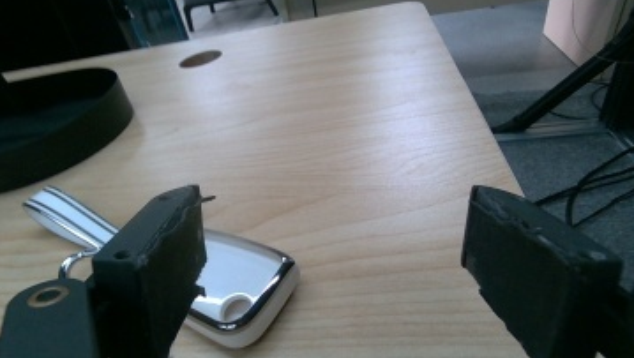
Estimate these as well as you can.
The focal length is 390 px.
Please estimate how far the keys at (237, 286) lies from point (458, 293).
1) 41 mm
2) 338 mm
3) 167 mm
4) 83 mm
4
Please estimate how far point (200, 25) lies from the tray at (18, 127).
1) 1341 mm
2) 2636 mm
2
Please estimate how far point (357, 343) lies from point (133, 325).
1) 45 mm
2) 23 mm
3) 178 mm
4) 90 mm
4
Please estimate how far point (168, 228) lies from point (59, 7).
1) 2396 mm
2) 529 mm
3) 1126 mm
3
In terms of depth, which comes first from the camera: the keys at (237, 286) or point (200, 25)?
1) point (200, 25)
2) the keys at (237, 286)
2
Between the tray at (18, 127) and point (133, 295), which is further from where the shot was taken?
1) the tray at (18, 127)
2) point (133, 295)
1
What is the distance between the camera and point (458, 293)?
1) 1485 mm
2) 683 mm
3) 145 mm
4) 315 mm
3
